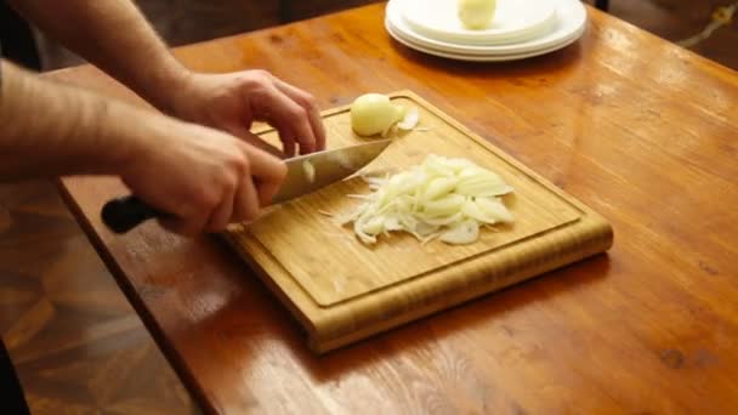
Prompt: I'd like the distance from the camera to the cutting board at (402, 262). Tell me briefly.
Response: Looks like 4.4 ft.

Prompt: What depth does the camera see the white plate at (477, 56) at? Tell me briefly.
Response: About 5.9 ft.

Prompt: Need to know how much deeper the point at (200, 55) is than the knife at (290, 188). Tell me briefly.
Response: 1.3 ft behind.

